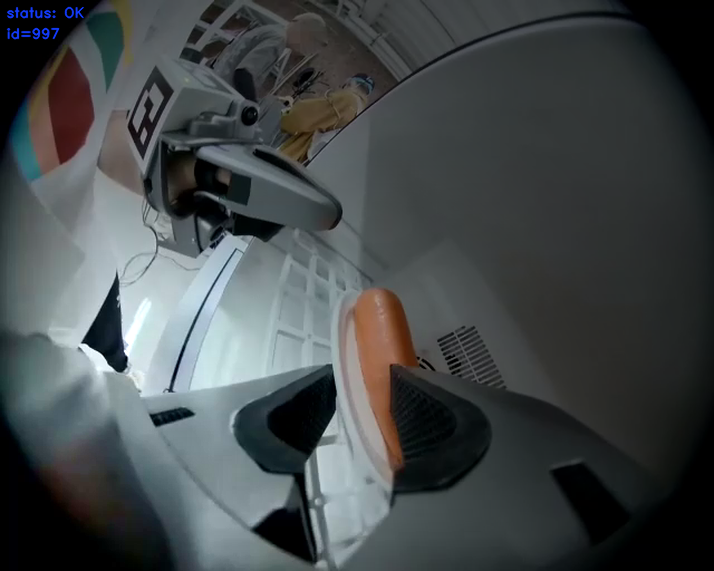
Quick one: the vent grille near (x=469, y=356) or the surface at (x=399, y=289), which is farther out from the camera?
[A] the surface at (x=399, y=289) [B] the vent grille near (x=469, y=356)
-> [A]
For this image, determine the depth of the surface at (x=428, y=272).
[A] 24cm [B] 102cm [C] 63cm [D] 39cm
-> [A]
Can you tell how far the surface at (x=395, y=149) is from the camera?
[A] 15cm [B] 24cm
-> [A]
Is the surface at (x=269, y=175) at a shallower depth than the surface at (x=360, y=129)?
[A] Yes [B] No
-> [A]
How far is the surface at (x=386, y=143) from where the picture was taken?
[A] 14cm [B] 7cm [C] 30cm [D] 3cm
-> [A]
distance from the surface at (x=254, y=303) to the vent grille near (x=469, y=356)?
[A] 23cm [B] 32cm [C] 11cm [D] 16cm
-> [B]
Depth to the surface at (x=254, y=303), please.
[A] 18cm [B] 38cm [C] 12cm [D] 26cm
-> [D]
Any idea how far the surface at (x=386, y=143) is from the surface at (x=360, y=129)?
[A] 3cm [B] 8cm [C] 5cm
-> [A]
